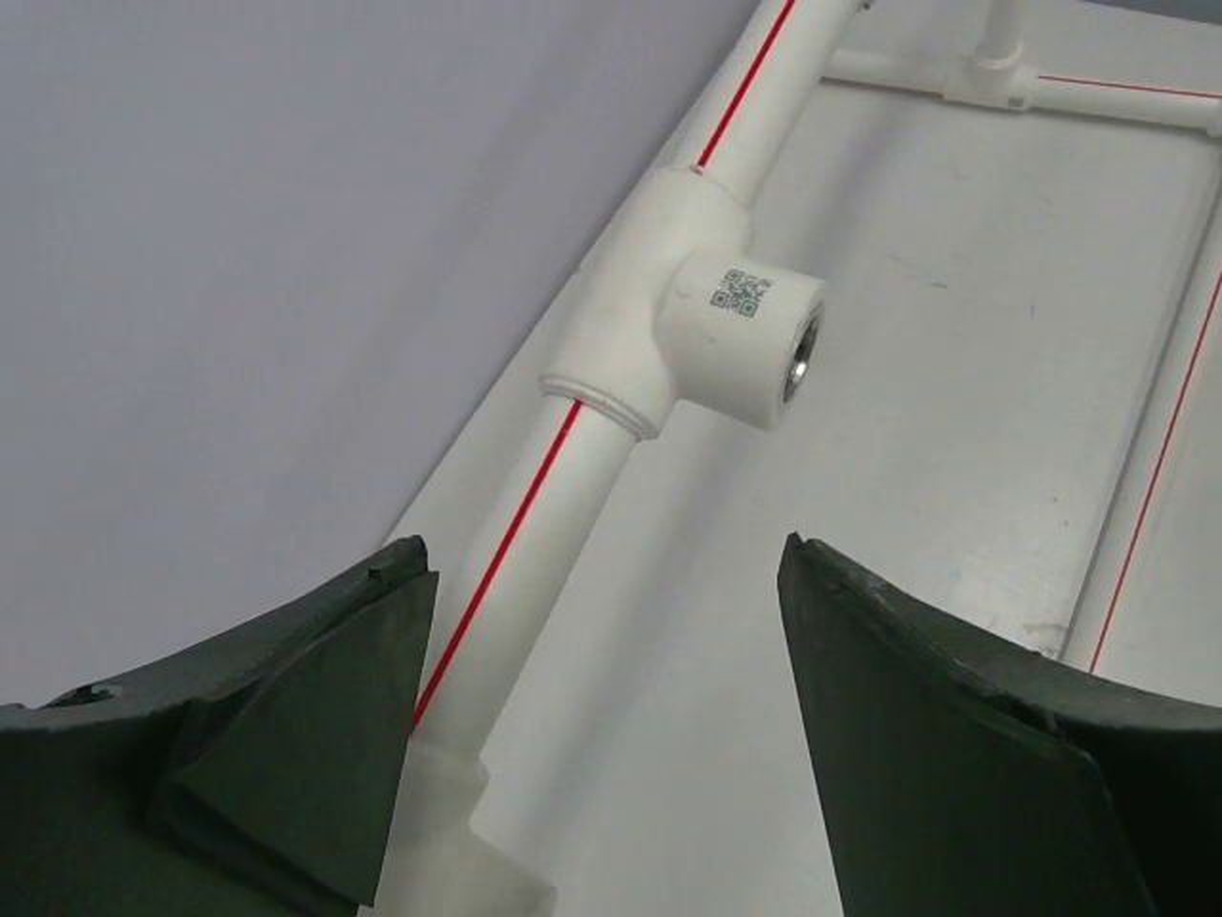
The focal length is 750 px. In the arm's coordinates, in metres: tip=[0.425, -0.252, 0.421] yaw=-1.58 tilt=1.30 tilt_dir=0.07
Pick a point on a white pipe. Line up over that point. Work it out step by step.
White pipe: at (749, 109)
Where the gripper would land: (782, 721)
Offset right in the image: about 0.037 m (measured in the arm's xy plane; from this camera angle, the point appears left of the landing spot)
Offset up in the image: about 0.114 m
Image right, in the arm's axes = (cos(yaw), sin(yaw)) = (cos(-1.58), sin(-1.58)) = (-0.009, -1.000)
Image up, in the arm's axes = (-sin(yaw), cos(yaw)) = (1.000, -0.009)
Move = offset right * image right + offset up * image up = 0.037 * (-0.009, -1.000) + 0.114 * (1.000, -0.009) = (0.114, -0.038) m
New position = tip + move = (0.425, -0.252) + (0.114, -0.038) = (0.539, -0.290) m
Length of the move = sqrt(0.114^2 + (-0.038)^2) = 0.120 m
Lined up before the move (within 0.02 m)? 0.120 >= 0.02, so no
